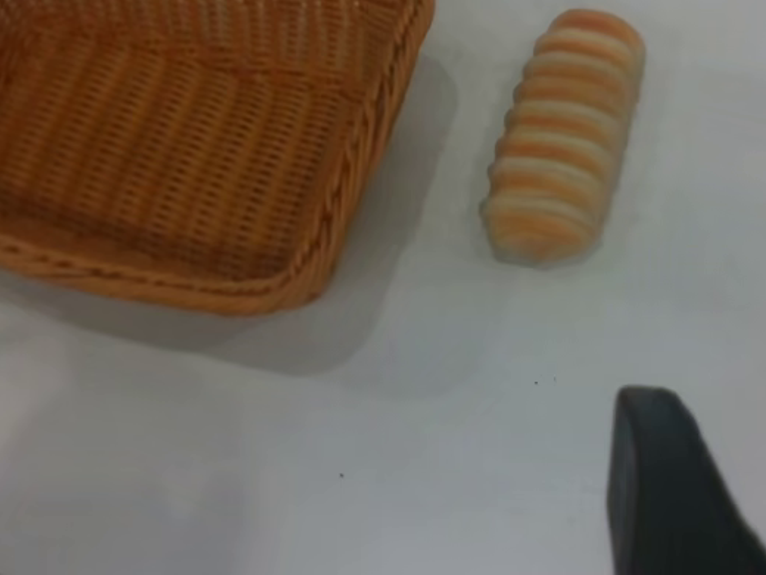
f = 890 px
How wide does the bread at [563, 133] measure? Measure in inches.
2.5
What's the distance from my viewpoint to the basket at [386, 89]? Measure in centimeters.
42.9
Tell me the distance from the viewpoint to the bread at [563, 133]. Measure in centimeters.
45.1
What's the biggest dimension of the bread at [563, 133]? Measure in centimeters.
14.4
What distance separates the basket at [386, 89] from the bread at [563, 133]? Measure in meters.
0.093
